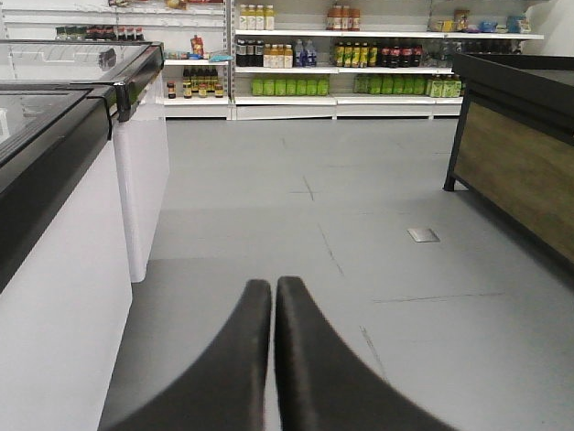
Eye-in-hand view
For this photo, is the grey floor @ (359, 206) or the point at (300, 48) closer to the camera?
grey floor @ (359, 206)
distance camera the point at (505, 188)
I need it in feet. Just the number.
6.9
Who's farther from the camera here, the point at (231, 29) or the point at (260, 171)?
point at (231, 29)
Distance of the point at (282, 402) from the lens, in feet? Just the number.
0.3
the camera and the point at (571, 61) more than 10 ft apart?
No.
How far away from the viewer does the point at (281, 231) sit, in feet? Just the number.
6.8
